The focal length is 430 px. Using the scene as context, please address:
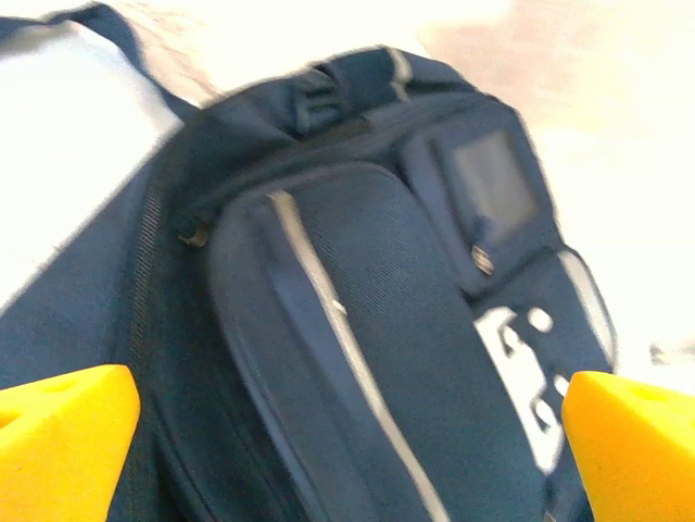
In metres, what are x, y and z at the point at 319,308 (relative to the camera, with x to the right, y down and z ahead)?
(-0.012, 0.022, 0.193)

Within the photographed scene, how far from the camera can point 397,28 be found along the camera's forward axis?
385 mm

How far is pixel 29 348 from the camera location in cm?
14.7

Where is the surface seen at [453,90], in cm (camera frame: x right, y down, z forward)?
(8.4, -13.2, 33.1)

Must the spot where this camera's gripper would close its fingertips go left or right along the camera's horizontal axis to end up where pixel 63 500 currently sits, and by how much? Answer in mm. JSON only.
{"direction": "left", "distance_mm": 49}

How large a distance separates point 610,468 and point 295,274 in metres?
0.135

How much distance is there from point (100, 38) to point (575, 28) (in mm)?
360

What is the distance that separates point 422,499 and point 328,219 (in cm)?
14.4

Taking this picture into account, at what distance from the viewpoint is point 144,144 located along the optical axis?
20.7cm

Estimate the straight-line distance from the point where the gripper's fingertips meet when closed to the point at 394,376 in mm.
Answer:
126

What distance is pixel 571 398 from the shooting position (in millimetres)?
91

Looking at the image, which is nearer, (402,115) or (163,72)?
(163,72)

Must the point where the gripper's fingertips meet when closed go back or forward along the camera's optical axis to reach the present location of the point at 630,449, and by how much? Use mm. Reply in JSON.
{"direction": "back", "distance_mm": 22}

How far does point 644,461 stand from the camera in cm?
7.0

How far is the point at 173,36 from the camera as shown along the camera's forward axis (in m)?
0.229

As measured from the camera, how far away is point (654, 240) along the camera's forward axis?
0.541 metres

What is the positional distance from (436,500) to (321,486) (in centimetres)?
7.2

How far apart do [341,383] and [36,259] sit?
0.450 feet

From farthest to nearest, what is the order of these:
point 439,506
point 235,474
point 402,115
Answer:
point 402,115
point 439,506
point 235,474

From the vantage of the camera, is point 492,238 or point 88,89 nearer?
point 88,89

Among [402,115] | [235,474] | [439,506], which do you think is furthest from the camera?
[402,115]

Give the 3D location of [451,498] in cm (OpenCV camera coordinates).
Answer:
(5.4, 12.3, 21.6)

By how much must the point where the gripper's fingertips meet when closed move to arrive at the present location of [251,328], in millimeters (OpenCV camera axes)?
(-39, -2, 74)

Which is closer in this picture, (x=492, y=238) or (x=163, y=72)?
(x=163, y=72)

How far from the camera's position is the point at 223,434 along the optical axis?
161 millimetres

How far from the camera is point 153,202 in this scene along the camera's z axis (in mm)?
165

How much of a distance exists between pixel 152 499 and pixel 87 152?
0.481 ft
